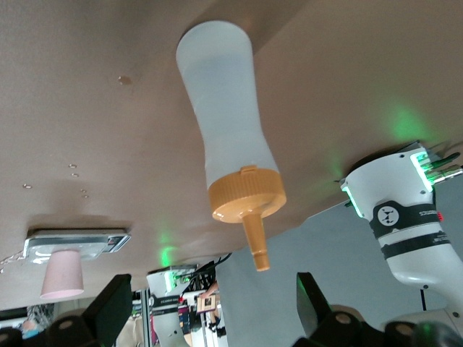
If the column index for the cup were accidentally copied from the bottle at (225,138), would it be too small or too large, with columns numbered left to right?

too large

If a radar at the camera scanned the scene, which of the bottle at (225,138) or the cup would give the longer echo delay?

the cup

Is a rightward sweep from the image centre the one that risks meeting the cup?

no

Suppose the picture is drawn on a screen starting at its top row. Which shows up first, the cup or the bottle at (225,138)?

the bottle

